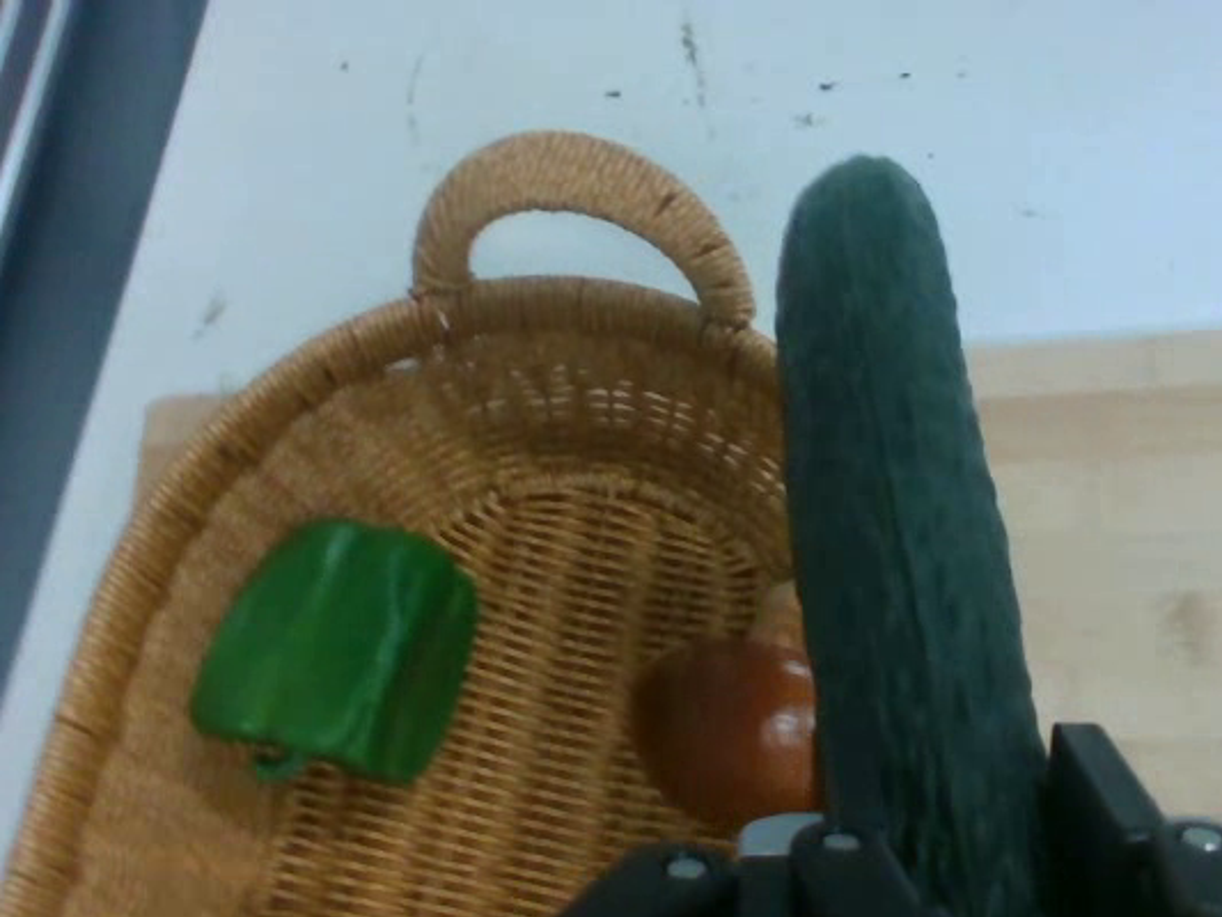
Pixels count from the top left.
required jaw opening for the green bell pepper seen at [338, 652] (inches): 3.0
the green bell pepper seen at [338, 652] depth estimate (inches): 17.0
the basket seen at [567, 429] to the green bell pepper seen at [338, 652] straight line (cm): 11.4
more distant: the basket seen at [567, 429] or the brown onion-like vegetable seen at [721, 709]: basket
